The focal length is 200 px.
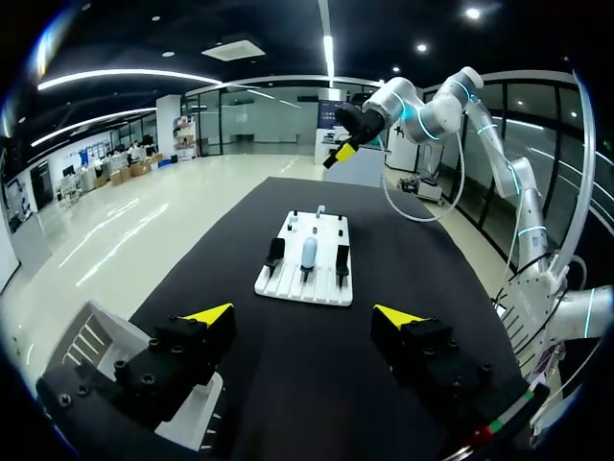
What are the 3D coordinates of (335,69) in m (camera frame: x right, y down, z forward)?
(0.565, -3.634, 3.364)

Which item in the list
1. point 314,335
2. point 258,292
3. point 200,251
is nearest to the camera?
point 314,335

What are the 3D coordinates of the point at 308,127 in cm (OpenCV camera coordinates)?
(-3.2, -257.6, 441.9)

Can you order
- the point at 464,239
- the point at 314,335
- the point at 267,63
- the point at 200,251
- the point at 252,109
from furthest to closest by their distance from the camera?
the point at 252,109
the point at 267,63
the point at 464,239
the point at 200,251
the point at 314,335

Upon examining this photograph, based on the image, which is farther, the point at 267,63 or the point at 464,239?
the point at 267,63

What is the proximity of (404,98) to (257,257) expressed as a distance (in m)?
0.549

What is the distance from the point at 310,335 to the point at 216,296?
0.164m

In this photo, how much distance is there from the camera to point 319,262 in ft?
1.252

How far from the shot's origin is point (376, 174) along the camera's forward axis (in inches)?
103.37

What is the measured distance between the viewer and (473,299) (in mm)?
288

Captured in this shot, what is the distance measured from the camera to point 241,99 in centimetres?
420.9

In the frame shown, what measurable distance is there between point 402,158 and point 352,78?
2274 millimetres

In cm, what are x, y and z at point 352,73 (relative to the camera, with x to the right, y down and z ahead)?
(96.8, -362.3, 343.7)

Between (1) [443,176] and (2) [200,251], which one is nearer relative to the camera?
(2) [200,251]

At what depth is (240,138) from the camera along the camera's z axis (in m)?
4.695

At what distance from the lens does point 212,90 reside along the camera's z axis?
4.079m

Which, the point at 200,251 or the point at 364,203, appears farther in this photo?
the point at 364,203

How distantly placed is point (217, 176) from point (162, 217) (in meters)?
1.580

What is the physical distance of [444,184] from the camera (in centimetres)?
317.2

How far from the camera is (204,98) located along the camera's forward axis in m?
4.187

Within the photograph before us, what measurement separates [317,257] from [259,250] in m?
0.123

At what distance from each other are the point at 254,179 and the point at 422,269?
3.193m

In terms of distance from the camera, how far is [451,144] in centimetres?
283.3
